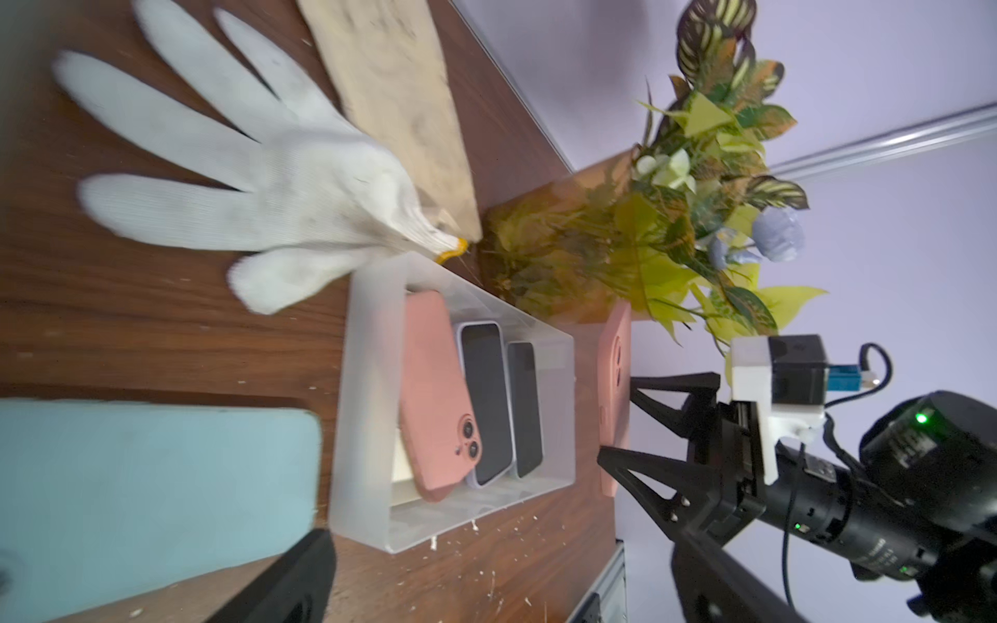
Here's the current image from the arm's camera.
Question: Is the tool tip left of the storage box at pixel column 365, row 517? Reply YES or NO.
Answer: NO.

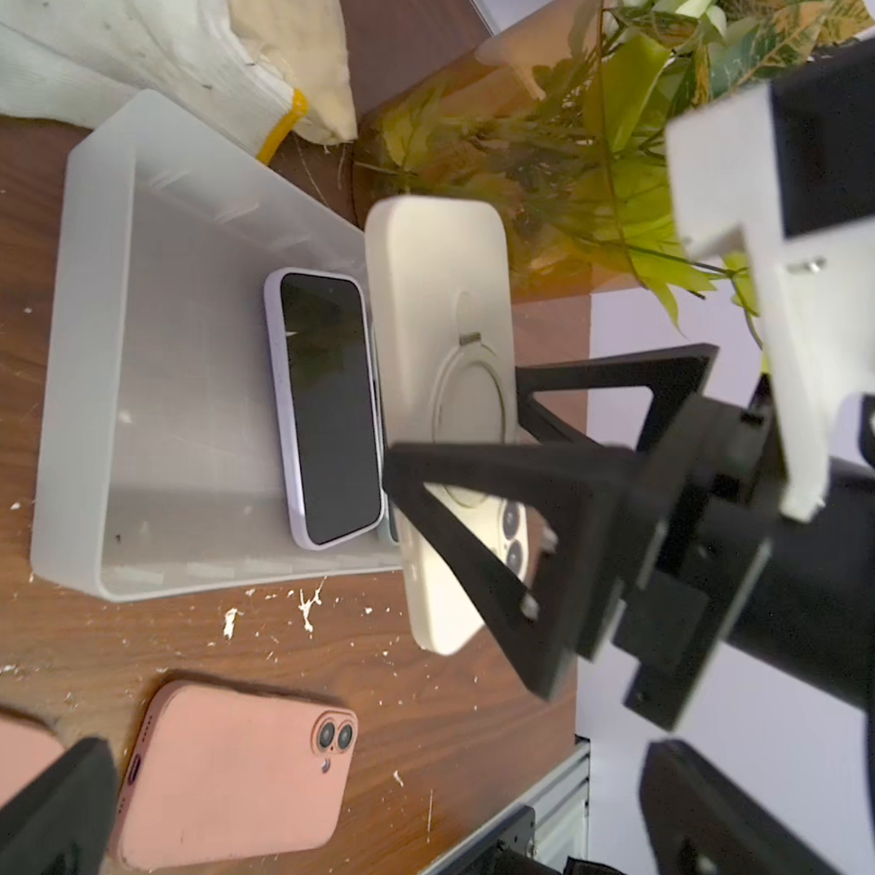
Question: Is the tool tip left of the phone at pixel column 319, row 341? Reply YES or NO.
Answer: NO.

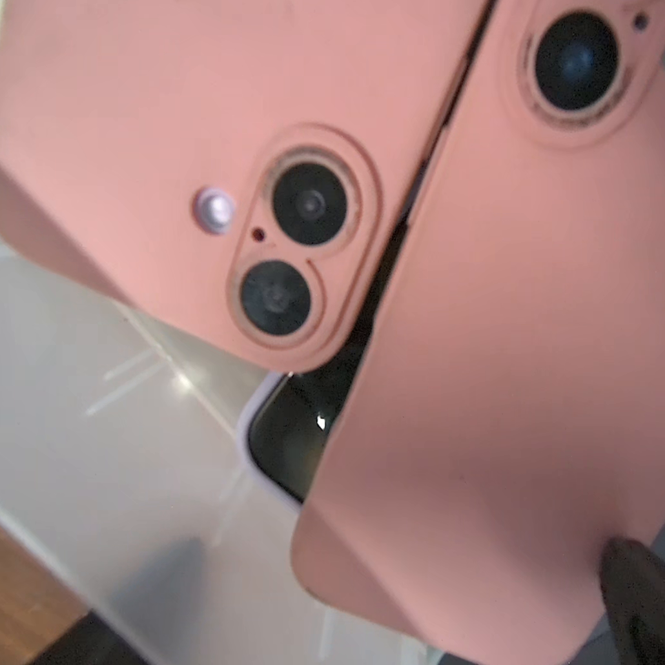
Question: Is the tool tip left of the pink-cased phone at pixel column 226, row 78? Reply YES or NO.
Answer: NO.

